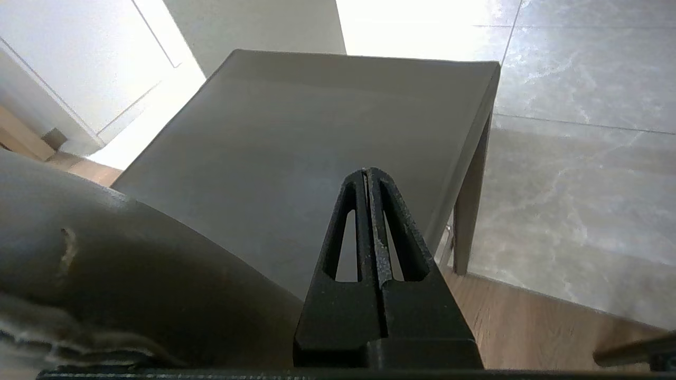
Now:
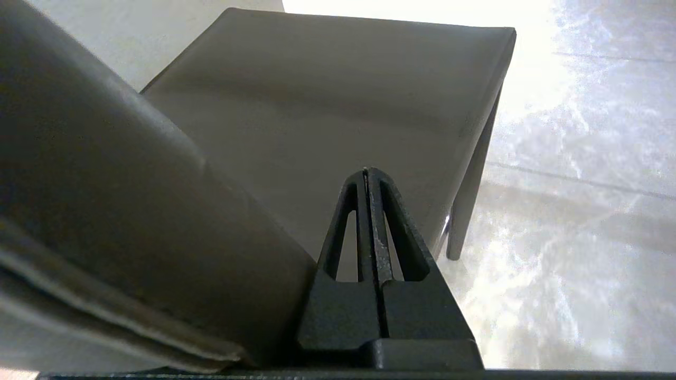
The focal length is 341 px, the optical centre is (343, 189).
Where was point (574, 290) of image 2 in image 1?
[584, 204]
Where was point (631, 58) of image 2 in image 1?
[635, 27]
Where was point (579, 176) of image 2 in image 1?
[587, 121]
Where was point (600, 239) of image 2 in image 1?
[606, 167]
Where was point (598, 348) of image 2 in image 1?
[604, 243]
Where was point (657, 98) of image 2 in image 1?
[659, 57]
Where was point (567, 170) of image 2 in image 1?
[577, 118]
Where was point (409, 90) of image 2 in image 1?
out of view
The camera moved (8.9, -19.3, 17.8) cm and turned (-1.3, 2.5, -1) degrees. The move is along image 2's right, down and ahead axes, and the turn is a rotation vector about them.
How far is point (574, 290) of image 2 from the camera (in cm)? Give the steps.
Match in image 1: (584, 204)
Lens distortion: small
Corrected for the turn = (584, 204) rotated by (1.3, -2.5, 1) degrees = (562, 200)
Disparity in y = 200 − 290 = -90 px
Pixels from centre = 200 − 189 = 11 px
Depth = (focal length × move down − pixels from centre × move ahead) / disparity = (341 × (-19.3) − 11 × 17.8) / (-90) = (-6581.3 − 195.8) / (-90) = -6777.1 / (-90) = 75.3 cm
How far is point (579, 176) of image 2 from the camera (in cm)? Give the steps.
Match in image 1: (587, 121)
Lens distortion: small
Corrected for the turn = (587, 121) rotated by (1.3, -2.5, 1) degrees = (567, 119)
Disparity in y = 119 − 176 = -57 px
Pixels from centre = 119 − 189 = -70 px
Depth = (focal length × move down − pixels from centre × move ahead) / disparity = (341 × (-19.3) − (-70) × 17.8) / (-57) = (-6581.3 − (-1246)) / (-57) = -5335.3 / (-57) = 93.6 cm
